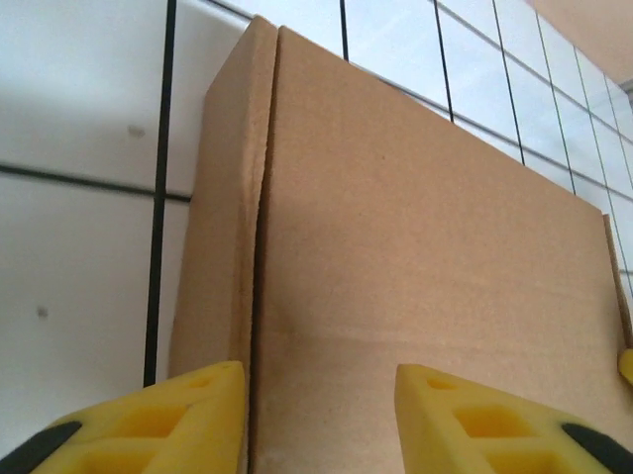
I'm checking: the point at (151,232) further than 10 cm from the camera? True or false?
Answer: true
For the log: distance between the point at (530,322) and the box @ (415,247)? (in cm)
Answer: roughly 8.7 cm
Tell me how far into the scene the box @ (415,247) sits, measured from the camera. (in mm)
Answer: roughly 158 mm
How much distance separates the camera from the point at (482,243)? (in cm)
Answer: roughly 18.7 cm
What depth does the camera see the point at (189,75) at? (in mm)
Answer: roughly 166 mm
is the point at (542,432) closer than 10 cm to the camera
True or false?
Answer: true
